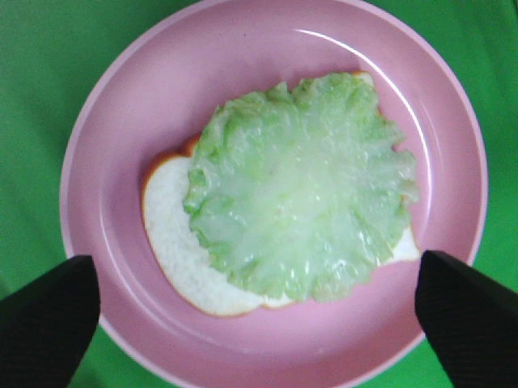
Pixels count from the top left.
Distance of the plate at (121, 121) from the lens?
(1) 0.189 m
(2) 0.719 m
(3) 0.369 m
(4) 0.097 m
1
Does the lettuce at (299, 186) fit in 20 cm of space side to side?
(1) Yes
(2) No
1
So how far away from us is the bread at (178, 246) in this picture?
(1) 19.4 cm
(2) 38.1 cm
1
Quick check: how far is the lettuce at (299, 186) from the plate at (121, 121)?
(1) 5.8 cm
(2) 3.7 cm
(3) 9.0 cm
3
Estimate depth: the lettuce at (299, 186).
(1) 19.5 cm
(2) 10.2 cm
1
